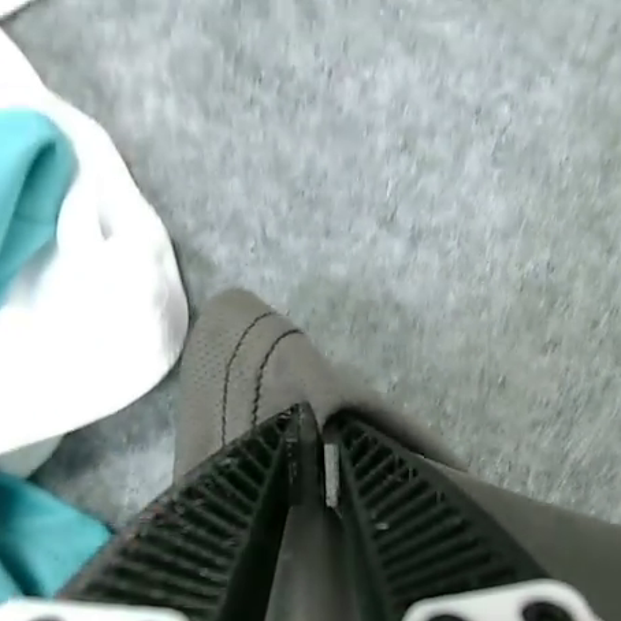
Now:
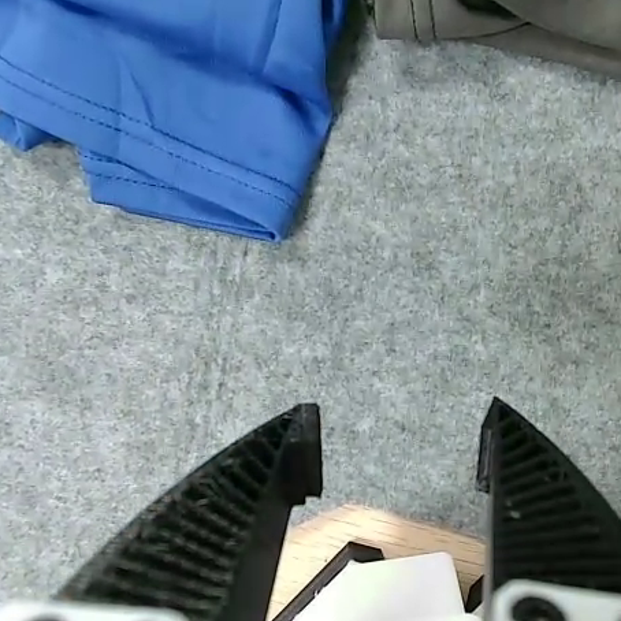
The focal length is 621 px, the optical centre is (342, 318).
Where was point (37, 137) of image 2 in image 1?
out of view
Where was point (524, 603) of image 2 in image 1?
on the gripper
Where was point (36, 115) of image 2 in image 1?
out of view
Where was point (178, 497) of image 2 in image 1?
on the gripper
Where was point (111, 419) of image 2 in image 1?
out of view
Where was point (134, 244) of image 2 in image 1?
out of view
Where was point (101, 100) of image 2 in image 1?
out of view
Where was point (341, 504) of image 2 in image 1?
out of view
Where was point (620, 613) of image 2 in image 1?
on the gripper
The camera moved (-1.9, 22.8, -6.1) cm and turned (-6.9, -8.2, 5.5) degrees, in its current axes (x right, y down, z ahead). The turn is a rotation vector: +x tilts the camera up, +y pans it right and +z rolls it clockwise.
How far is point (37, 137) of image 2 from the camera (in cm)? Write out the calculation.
In image 1: out of view, so can't triangulate
Depth ≈ 22.9 cm
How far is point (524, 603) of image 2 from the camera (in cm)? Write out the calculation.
In image 1: it moves with the camera, so can't triangulate
Depth ≈ 7.4 cm
